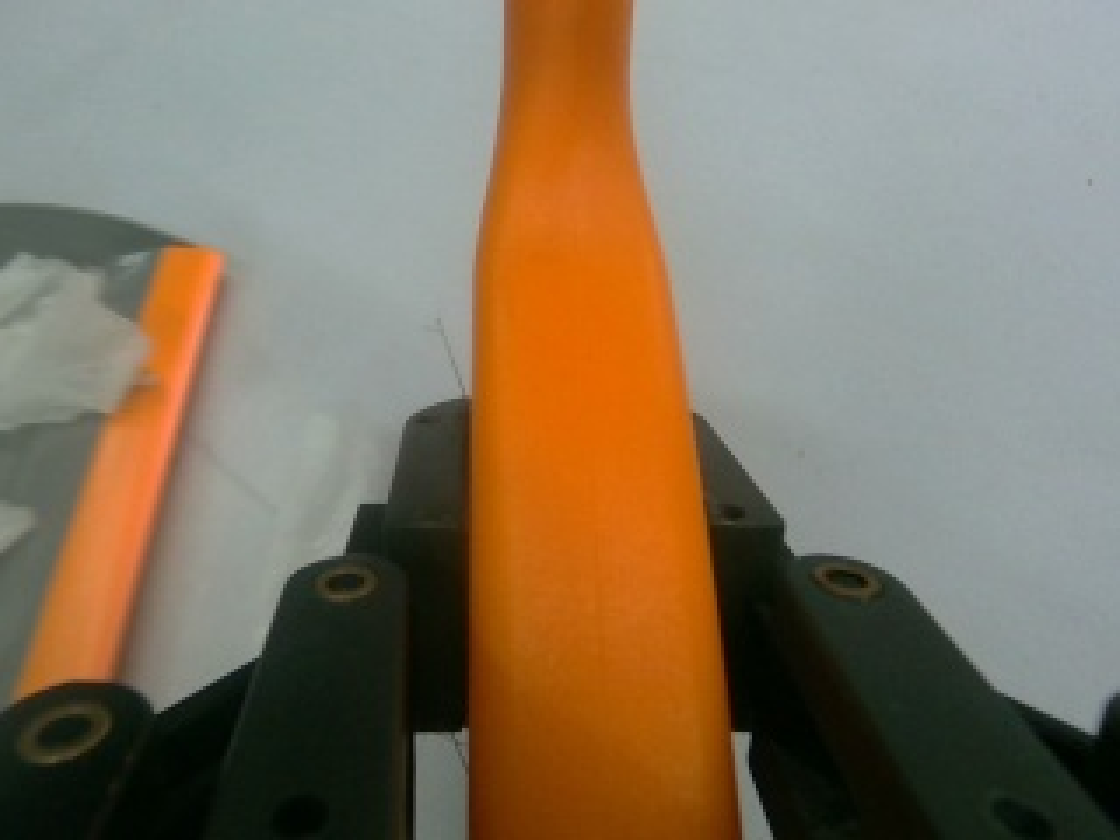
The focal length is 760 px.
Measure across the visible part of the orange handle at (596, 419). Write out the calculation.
Physical size ≈ 2.3 cm
Edges: (474, 419), (687, 419)
Size in the image = 687 - 474 = 213 px
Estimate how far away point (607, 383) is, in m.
0.08
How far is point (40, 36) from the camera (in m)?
0.32
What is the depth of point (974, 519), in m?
0.16
